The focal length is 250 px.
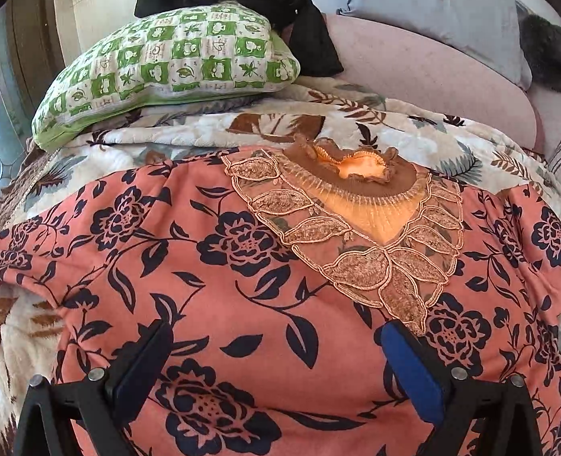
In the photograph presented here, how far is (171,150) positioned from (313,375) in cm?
29.8

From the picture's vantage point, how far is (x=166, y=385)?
10.9cm

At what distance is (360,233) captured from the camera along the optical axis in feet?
0.639

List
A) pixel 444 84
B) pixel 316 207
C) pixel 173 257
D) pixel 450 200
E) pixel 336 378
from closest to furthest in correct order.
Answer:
1. pixel 336 378
2. pixel 173 257
3. pixel 316 207
4. pixel 450 200
5. pixel 444 84

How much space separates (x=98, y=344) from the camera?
0.109 metres

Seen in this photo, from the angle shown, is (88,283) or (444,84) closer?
(88,283)

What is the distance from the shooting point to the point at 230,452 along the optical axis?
87 millimetres

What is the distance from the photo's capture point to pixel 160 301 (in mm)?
142

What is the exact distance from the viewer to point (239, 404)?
0.106 metres

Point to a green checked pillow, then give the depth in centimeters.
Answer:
[172, 59], 27.8 centimeters

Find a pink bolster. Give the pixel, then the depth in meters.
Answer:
(429, 67), 0.373 meters

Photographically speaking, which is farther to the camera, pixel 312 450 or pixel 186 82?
pixel 186 82

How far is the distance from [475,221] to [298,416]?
26.2cm

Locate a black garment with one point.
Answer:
[305,31]

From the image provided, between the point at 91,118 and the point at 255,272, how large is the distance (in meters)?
0.395

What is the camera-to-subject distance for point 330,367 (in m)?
0.121

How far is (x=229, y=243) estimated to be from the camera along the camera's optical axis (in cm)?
18.2

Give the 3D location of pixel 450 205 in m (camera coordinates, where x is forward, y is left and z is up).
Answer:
(0.231, -0.192, 0.030)

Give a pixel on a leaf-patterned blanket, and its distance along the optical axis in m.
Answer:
(429,143), 0.322 m

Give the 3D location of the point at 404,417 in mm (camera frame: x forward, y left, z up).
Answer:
(97, -73, -107)

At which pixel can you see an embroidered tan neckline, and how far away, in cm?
[361,223], 20.3 cm

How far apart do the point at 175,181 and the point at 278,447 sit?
0.761 feet
